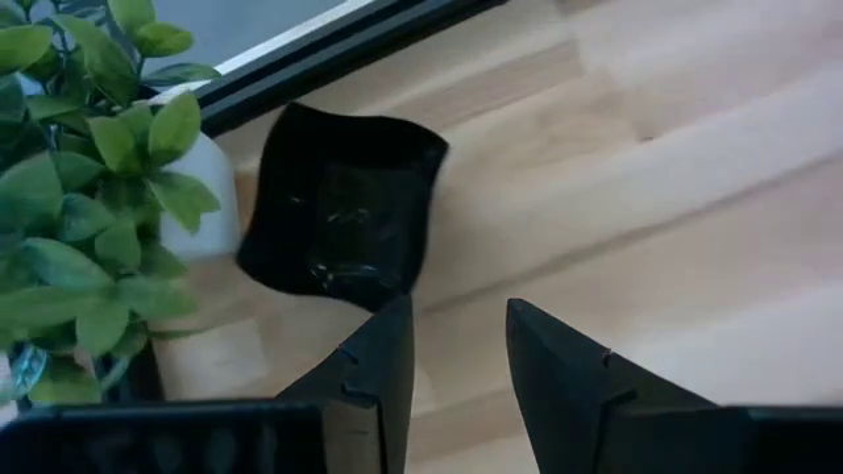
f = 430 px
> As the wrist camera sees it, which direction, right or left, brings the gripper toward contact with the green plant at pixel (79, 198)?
left
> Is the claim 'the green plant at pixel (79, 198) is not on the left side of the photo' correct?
no
